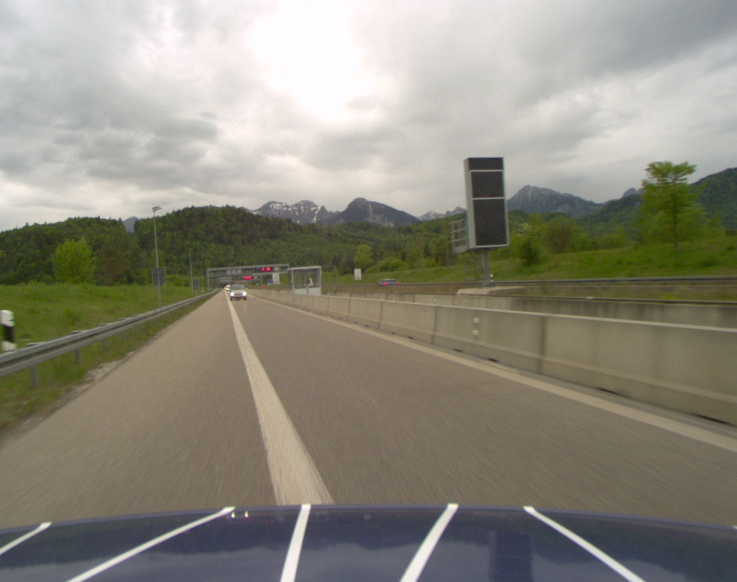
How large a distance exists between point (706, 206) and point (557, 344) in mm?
40789

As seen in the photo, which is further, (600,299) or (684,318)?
(600,299)

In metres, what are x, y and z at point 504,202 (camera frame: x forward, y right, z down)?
(16.06, 4.59, -3.12)

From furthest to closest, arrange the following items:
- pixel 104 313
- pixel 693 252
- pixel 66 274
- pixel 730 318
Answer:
pixel 66 274, pixel 693 252, pixel 104 313, pixel 730 318

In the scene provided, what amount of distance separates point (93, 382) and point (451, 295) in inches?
524

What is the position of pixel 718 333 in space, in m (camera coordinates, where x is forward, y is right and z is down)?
(8.60, 6.00, 0.74)

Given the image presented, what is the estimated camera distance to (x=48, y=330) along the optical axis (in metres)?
15.1

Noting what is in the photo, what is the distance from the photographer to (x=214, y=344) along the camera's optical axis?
11.9 metres

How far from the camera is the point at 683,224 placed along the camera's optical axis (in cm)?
3892

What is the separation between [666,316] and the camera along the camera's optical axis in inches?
373

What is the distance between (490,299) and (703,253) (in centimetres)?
2451

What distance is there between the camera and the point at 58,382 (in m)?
7.00

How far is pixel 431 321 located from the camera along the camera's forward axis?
10.5m

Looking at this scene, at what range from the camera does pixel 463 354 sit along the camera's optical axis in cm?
894

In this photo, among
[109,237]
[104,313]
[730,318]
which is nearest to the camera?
[730,318]

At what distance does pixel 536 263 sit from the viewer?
46.1 m

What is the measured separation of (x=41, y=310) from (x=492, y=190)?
20182 mm

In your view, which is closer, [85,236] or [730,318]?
[730,318]

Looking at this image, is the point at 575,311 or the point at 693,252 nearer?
the point at 575,311

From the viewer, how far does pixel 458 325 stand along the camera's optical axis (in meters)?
9.27

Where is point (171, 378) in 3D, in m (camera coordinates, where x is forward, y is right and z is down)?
(7.57, -3.69, 1.62)

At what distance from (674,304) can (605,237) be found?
41466mm

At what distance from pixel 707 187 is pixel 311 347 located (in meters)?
33.7
